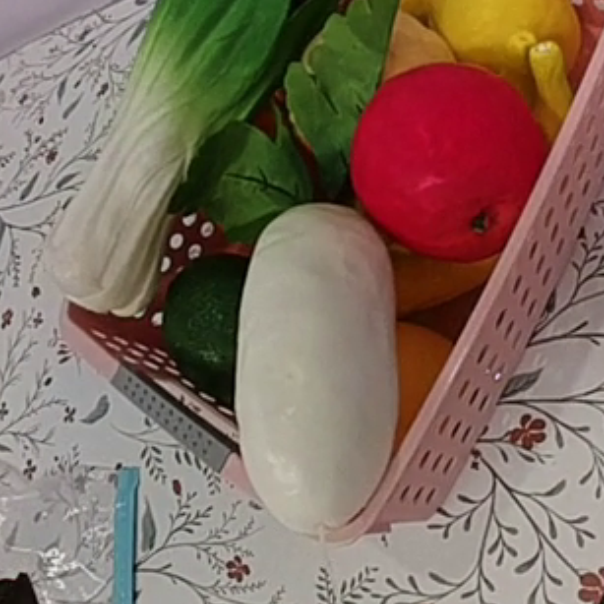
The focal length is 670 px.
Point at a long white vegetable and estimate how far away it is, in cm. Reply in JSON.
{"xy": [317, 372], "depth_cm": 20.7}
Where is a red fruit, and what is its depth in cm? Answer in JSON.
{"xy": [449, 152], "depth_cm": 22.6}
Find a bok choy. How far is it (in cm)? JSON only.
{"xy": [221, 8], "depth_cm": 27.2}
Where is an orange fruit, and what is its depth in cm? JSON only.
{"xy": [422, 349], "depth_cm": 25.0}
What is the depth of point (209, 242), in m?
0.386
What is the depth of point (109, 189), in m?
0.292
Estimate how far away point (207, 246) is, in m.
0.386
